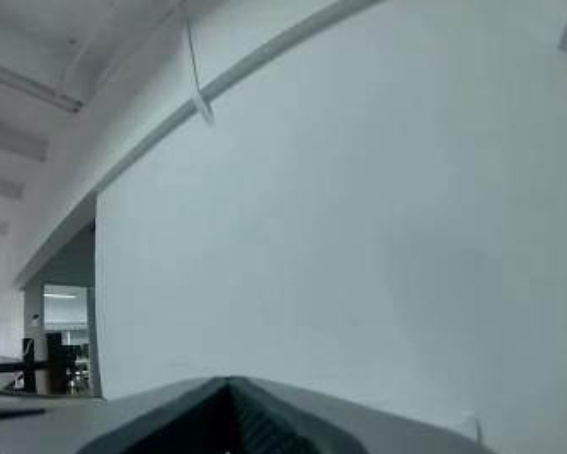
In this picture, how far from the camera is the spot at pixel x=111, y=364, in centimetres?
101.2
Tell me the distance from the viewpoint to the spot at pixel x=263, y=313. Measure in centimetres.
73.8
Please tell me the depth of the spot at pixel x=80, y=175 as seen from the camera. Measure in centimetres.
144.8
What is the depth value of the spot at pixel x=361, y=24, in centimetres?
79.2
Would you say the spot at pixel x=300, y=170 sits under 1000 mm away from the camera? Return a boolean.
true
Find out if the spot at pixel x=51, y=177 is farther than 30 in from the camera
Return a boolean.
true
